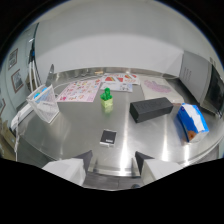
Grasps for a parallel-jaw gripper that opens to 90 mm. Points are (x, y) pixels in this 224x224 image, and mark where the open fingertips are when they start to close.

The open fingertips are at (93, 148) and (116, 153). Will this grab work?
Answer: No

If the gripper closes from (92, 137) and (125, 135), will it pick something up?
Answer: Yes

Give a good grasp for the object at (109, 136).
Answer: [[97, 137], [119, 140]]

